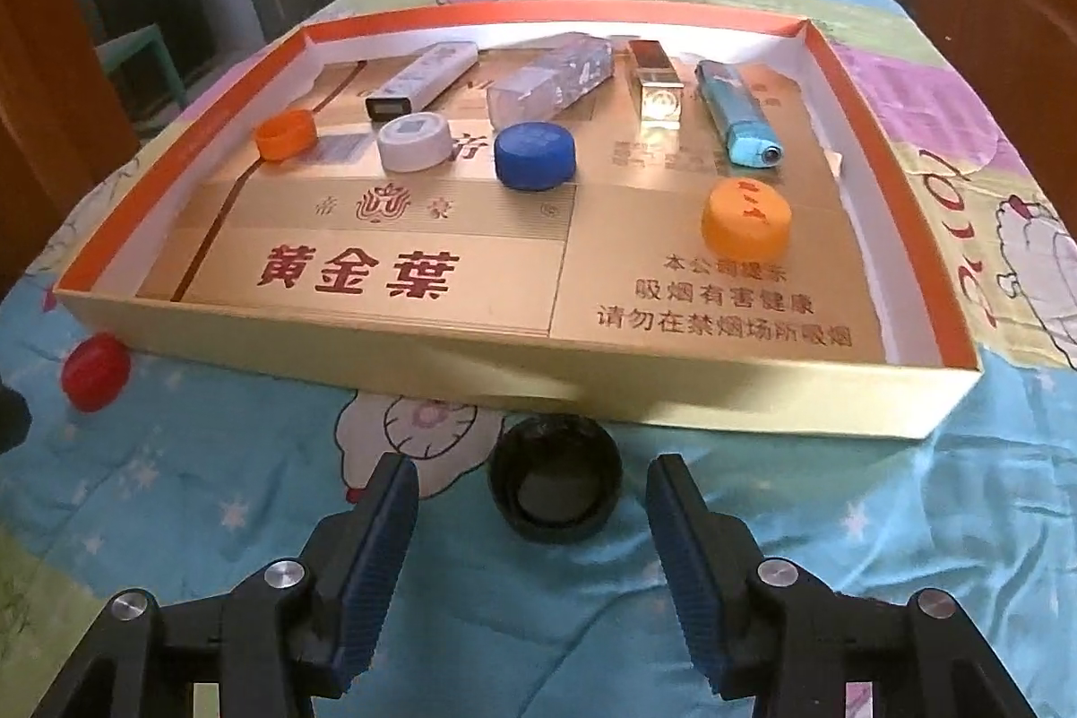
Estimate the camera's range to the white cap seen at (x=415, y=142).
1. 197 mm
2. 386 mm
1

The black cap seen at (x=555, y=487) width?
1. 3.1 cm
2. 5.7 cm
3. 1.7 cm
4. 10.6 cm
1

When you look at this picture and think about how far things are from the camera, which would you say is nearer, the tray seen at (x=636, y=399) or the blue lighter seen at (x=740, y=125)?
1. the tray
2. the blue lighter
1

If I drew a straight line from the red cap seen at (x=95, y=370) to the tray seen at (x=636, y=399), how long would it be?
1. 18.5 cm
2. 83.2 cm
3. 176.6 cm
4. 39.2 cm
1

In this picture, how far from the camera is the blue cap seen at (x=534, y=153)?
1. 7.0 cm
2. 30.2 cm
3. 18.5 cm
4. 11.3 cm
3

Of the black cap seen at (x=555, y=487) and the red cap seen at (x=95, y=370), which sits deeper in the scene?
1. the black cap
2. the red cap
2

